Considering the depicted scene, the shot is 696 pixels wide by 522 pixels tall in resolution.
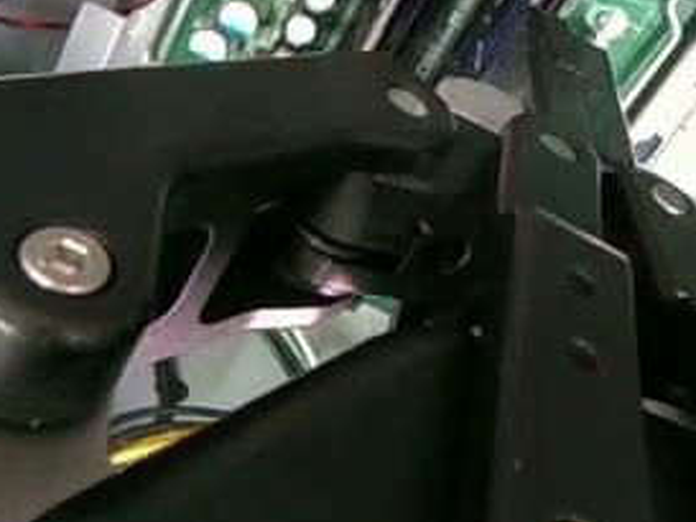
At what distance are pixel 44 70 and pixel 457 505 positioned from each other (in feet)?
0.66

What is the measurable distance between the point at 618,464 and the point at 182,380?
9.23 inches

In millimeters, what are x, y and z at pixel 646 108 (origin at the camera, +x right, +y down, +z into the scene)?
(64, -33, 210)

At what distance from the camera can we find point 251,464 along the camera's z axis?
7.3 cm

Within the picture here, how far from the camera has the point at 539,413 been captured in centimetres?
7.6

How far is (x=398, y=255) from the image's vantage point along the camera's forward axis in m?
0.12

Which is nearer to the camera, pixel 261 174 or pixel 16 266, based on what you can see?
pixel 16 266

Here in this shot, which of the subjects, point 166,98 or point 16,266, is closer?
point 16,266

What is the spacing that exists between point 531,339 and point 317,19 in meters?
0.14

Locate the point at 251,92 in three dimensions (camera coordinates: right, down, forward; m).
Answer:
(-0.010, -0.018, 0.106)

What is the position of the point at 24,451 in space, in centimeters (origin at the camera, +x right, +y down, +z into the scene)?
(-2.3, 1.3, 7.7)

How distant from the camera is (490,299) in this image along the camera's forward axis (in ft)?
0.30

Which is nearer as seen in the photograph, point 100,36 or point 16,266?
point 16,266

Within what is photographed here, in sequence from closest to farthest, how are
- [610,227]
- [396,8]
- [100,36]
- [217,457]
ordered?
[217,457] < [610,227] < [396,8] < [100,36]

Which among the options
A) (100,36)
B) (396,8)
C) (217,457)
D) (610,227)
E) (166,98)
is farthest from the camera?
(100,36)

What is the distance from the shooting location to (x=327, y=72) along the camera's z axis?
11.6cm

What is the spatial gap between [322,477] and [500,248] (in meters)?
0.03

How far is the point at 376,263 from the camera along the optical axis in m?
0.12

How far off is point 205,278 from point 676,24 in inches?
5.27

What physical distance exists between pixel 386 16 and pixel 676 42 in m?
0.06

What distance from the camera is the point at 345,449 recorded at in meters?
0.08

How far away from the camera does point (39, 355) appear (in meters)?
0.07

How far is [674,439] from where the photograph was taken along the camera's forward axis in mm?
93
